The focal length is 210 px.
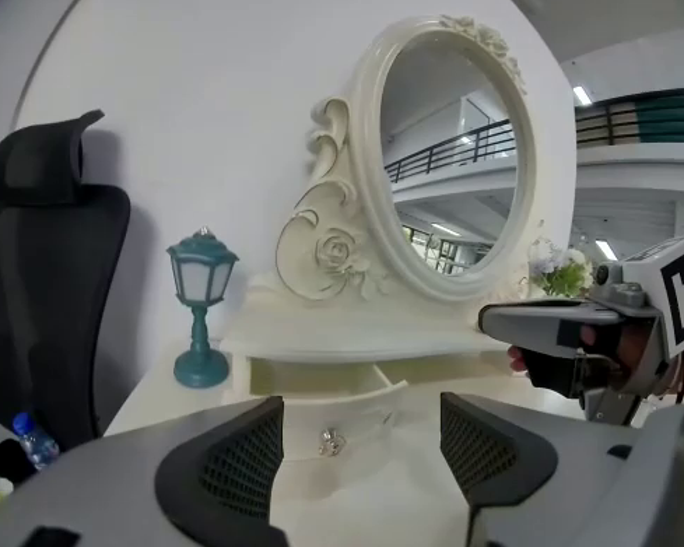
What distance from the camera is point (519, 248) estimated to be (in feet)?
1.43

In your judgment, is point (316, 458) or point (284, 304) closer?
point (316, 458)

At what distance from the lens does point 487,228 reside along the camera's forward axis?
3.82 metres

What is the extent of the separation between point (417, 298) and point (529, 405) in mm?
310

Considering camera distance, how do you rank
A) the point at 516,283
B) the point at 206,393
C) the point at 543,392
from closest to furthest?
1. the point at 206,393
2. the point at 543,392
3. the point at 516,283

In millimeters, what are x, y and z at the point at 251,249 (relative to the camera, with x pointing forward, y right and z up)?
(336, -149, 40)

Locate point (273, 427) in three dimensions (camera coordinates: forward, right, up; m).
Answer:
(0.070, -0.028, -0.060)

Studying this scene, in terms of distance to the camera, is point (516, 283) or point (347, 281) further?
point (516, 283)

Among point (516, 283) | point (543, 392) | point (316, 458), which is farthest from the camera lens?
point (516, 283)

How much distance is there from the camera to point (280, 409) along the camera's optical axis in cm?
7.6

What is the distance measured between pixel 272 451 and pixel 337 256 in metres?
0.26

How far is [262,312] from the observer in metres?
0.29

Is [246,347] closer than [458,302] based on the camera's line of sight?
Yes

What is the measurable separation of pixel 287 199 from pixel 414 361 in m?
0.38

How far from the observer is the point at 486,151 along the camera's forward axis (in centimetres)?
327.9

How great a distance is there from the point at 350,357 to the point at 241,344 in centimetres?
10.9

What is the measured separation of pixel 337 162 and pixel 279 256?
16.2 cm

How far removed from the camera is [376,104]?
283 millimetres

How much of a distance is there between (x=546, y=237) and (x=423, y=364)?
1.808 ft

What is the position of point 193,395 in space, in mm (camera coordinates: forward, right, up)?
(201, -179, -139)

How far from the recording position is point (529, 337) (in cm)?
11.4

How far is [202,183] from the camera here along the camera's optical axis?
0.33 meters

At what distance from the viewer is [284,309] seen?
0.31 metres
